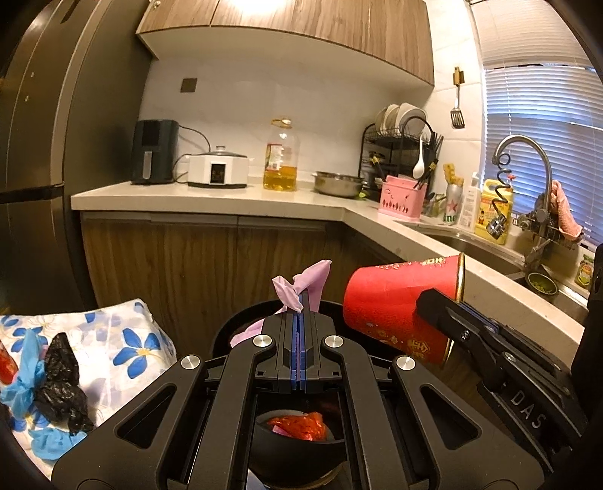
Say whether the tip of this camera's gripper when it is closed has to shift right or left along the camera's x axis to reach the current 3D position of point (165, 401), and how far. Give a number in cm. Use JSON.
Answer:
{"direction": "left", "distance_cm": 4.0}

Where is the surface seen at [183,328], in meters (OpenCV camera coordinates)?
(-0.446, 0.340, 0.759)

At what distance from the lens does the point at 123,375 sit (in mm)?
198

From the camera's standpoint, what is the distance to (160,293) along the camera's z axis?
69.5cm

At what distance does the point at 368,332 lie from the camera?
15.7 centimetres

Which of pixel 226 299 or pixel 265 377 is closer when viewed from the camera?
pixel 265 377

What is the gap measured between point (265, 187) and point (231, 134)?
0.378 metres

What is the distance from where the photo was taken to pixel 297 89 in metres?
1.086

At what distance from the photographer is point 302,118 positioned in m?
1.149

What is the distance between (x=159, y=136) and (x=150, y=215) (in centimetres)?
45.6

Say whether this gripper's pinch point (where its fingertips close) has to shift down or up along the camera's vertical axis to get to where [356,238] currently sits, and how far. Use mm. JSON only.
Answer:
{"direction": "up", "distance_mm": 40}

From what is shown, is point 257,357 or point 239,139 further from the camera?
point 239,139

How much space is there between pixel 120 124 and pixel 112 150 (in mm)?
143

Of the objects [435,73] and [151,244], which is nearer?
[151,244]

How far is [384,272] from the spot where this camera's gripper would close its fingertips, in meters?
0.065

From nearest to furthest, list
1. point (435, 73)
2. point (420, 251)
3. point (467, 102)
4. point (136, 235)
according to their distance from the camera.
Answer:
point (420, 251) < point (136, 235) < point (467, 102) < point (435, 73)

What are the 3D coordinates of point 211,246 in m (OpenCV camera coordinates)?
(-0.279, 0.022, 0.697)

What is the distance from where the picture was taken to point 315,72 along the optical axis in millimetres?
1066

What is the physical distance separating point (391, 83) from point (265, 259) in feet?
4.035

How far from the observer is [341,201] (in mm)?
945

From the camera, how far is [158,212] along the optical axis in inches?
24.40

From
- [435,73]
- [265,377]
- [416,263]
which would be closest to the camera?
[265,377]

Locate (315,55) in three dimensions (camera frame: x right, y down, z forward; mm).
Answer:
(83, -936, 891)

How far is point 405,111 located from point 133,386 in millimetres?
1271

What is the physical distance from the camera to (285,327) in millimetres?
87

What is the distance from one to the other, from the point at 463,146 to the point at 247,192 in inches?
38.65

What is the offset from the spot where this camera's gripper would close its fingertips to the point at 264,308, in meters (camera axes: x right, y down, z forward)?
(-0.049, 0.061, 0.179)
